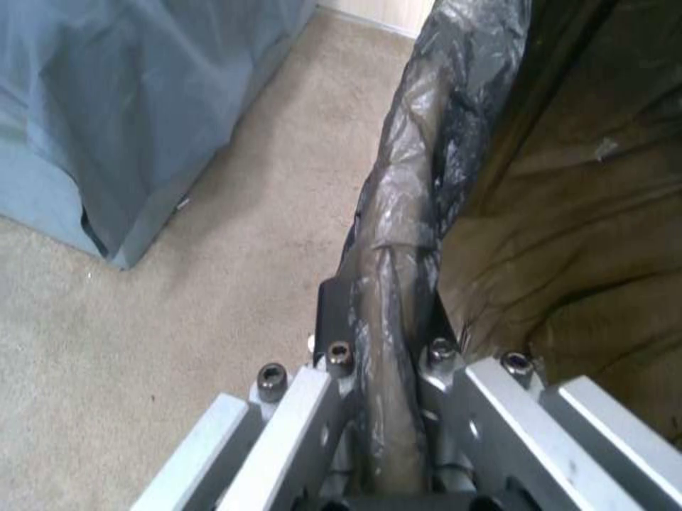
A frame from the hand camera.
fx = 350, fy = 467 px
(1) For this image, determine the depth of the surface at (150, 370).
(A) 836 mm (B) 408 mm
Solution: (B) 408 mm
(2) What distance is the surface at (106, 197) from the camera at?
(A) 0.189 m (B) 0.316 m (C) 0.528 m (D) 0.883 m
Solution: (B) 0.316 m
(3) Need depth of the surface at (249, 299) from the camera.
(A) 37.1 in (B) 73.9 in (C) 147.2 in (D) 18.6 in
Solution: (D) 18.6 in
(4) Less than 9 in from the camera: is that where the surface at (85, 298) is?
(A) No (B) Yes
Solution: (A) No
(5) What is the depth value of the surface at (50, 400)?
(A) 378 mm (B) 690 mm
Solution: (A) 378 mm
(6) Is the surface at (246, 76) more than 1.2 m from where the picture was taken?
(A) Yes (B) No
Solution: (B) No
